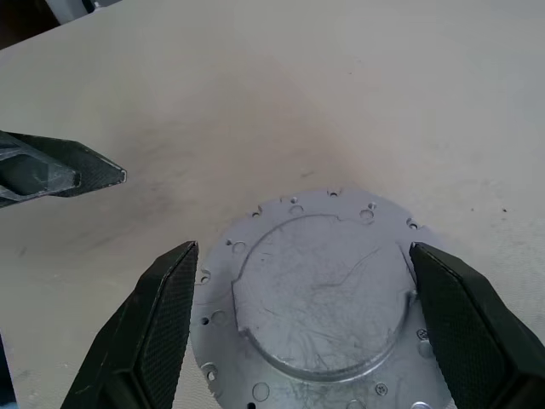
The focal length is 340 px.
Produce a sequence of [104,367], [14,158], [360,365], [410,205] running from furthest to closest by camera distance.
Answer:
[410,205]
[14,158]
[360,365]
[104,367]

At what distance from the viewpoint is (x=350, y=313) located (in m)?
0.091

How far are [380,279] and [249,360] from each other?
1.70 inches

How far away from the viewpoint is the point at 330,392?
0.270 ft

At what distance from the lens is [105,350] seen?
0.064 meters

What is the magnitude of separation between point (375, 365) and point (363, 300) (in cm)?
1.7

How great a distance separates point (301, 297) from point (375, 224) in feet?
0.119

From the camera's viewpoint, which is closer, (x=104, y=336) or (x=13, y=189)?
(x=104, y=336)

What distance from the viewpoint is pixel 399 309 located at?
0.091m

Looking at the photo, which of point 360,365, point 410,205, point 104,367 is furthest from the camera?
point 410,205

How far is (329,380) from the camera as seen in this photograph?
0.083 m

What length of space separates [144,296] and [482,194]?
0.169 metres

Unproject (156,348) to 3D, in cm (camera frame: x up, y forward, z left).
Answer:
(-2.9, 6.7, 2.3)

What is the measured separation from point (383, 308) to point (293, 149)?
0.146 metres

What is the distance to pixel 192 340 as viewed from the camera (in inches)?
3.91

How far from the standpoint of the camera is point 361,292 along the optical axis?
0.095 meters

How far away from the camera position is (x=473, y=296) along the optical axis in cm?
7.4

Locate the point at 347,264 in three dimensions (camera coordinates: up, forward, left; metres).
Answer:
(-0.018, 0.100, -0.024)

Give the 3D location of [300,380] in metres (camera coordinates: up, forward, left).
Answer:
(-0.045, 0.086, -0.008)

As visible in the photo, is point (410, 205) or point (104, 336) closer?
point (104, 336)

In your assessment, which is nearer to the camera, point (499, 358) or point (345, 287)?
point (499, 358)

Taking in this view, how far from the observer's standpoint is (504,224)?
0.515 ft

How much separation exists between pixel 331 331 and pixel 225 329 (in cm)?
3.1
